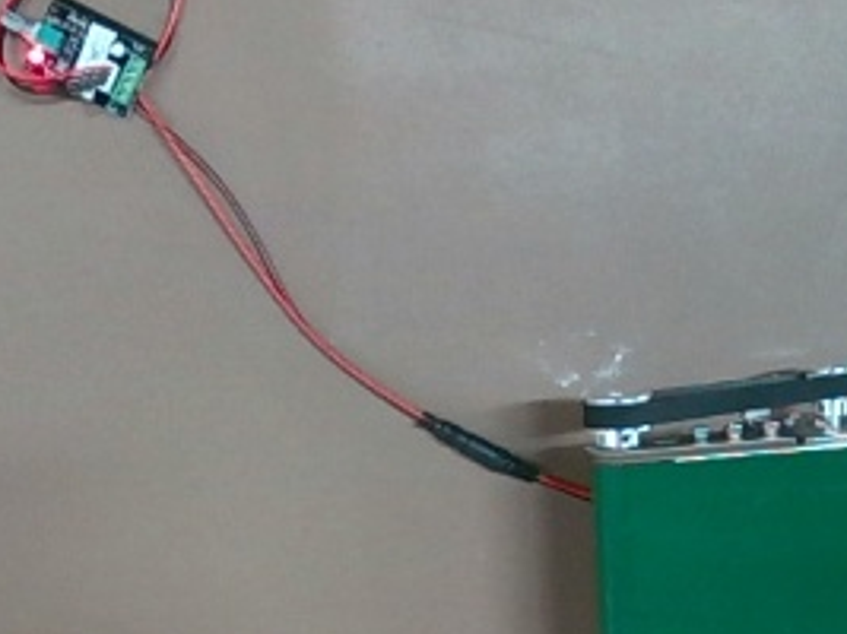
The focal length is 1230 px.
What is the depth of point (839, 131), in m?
0.538
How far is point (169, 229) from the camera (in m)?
0.549
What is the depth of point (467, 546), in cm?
57.6
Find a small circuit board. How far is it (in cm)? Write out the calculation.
Location: (96, 55)
Endpoints: (35, 28), (140, 81)
Size in pixels = sqrt((140 - 35)^2 + (81 - 28)^2) = 118 px
Actual size: about 5.0 cm
Depth = focal length * actual size / size in pixels = 1230 * 5.0 / 118 = 52.1 cm
